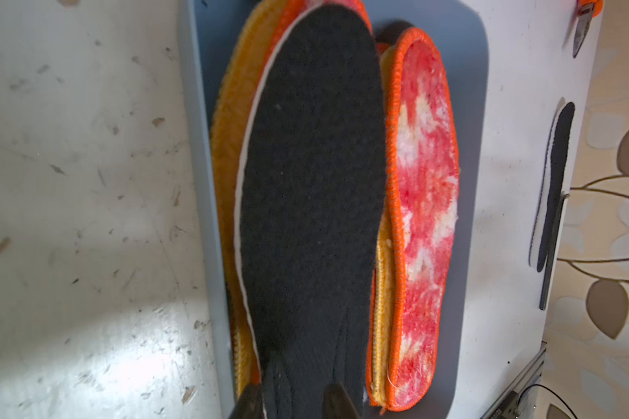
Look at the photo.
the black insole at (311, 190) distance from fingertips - 7 cm.
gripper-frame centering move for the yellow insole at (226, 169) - 3 cm left and 6 cm up.
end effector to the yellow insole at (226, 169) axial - 4 cm.
